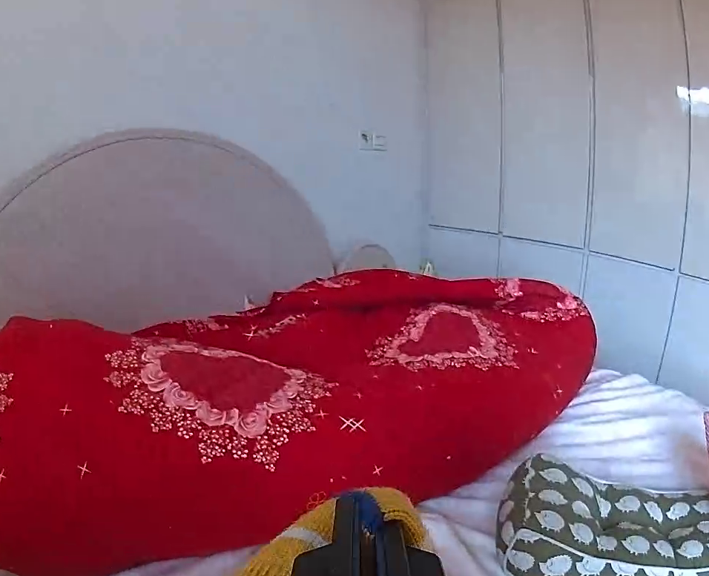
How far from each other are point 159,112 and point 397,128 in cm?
118.0

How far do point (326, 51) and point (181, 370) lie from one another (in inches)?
58.70

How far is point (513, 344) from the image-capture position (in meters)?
1.001

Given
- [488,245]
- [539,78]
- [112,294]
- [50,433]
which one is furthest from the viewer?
[488,245]

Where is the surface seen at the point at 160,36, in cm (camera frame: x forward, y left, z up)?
(115.2, 56.9, 80.2)

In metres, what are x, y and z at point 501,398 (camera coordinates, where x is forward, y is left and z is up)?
(0.783, -0.270, -0.194)

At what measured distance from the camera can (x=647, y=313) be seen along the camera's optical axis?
5.536 ft

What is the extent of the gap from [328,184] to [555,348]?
1.113 m

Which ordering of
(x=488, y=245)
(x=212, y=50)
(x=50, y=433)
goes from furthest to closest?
(x=488, y=245)
(x=212, y=50)
(x=50, y=433)

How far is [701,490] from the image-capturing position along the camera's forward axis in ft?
1.823

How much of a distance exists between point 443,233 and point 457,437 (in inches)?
67.73

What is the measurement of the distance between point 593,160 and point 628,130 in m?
0.217

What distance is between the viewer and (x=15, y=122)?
34.75 inches

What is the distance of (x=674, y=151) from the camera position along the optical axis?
1463mm

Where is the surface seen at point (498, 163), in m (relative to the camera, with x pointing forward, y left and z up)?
(2.017, -0.656, 0.607)

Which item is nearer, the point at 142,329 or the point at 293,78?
the point at 142,329

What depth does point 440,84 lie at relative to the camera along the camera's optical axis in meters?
2.119

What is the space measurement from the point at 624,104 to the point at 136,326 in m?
1.985

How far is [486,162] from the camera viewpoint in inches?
81.06

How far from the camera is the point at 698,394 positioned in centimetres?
156.9

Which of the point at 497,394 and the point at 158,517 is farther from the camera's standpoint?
the point at 497,394

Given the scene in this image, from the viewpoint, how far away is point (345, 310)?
1173 mm

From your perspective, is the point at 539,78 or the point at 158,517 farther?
the point at 539,78
